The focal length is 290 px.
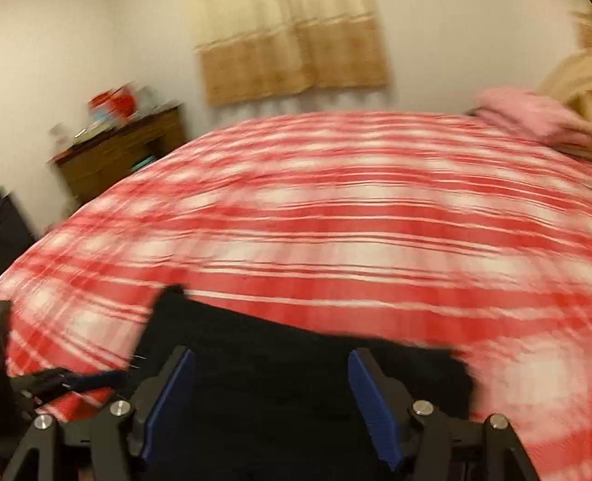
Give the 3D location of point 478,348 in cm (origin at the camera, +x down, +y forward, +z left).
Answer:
(8.3, 19.0, -15.6)

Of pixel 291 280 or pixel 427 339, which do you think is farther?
pixel 291 280

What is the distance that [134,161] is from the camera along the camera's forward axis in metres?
1.998

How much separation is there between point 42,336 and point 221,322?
0.304 metres

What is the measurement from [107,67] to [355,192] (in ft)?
9.755

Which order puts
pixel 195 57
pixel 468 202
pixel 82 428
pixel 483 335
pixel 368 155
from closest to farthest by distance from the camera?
1. pixel 82 428
2. pixel 483 335
3. pixel 468 202
4. pixel 368 155
5. pixel 195 57

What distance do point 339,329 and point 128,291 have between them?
0.283 metres

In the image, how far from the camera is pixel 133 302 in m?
0.309

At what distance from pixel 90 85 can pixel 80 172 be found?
102.9cm

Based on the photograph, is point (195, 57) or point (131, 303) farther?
point (195, 57)

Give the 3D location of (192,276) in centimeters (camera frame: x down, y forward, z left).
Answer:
(4.4, 33.8, 12.9)

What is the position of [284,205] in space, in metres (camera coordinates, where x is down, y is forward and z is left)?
(-0.057, 0.467, 0.019)

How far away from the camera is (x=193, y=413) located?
0.577 ft

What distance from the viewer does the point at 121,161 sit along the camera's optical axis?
70.58 inches

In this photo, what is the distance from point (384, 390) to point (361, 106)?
2.343 meters

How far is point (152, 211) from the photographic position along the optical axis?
558 mm

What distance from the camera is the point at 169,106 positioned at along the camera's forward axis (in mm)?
2276

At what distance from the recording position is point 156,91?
2.340 metres

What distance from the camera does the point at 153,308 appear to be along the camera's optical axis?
268 millimetres

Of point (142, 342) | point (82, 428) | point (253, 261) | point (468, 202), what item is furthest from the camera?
point (468, 202)

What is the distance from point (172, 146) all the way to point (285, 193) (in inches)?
89.59

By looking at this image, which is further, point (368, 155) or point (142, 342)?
point (368, 155)

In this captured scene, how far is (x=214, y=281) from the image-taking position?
325 millimetres
